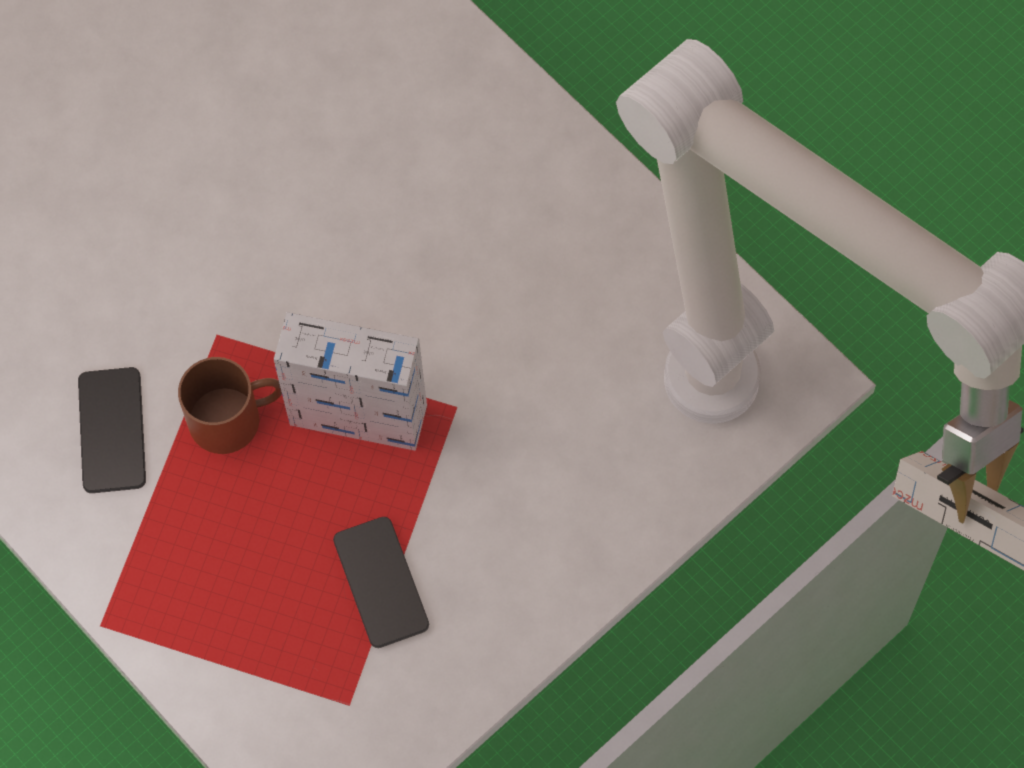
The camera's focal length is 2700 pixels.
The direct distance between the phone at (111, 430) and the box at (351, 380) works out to 0.36 metres.
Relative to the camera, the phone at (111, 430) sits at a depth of 3.29 metres.
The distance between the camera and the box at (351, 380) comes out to 3.11 metres.
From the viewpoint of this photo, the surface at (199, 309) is 3.36 metres away.
